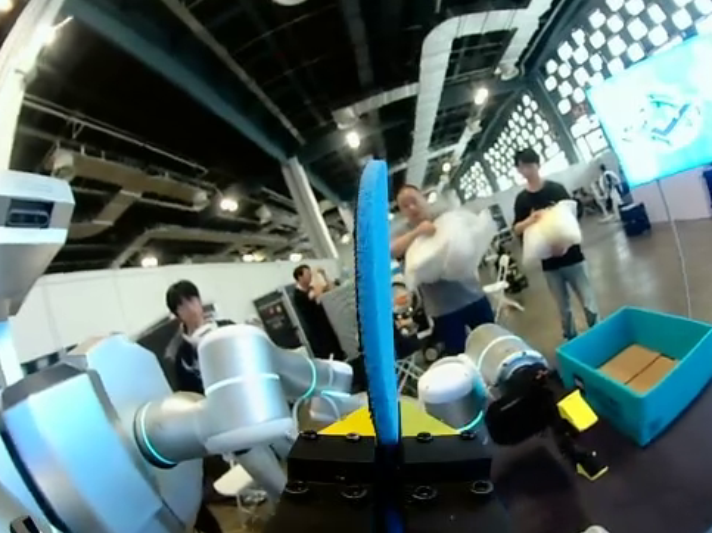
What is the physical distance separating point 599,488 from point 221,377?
69.2cm

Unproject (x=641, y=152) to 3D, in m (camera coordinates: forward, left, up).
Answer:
(1.069, -1.526, 0.681)

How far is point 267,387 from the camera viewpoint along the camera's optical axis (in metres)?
0.418

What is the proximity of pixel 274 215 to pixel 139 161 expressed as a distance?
3.327 m

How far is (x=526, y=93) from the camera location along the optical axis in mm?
5276

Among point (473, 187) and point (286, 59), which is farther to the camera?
point (473, 187)

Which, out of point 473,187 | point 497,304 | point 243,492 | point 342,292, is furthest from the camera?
point 473,187

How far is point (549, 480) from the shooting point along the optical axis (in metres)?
0.431

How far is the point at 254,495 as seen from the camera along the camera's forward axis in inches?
73.46

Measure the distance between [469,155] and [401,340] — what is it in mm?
5663

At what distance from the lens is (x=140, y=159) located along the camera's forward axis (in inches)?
145.22

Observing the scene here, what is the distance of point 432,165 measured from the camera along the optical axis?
6.870m

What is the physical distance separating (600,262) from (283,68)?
18.005 feet

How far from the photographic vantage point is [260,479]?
1386 mm

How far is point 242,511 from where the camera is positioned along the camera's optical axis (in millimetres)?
1710

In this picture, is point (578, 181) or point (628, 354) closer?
point (628, 354)

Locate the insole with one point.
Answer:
(373, 309)

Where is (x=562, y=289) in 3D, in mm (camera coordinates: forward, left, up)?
(2064, -1624, -159)
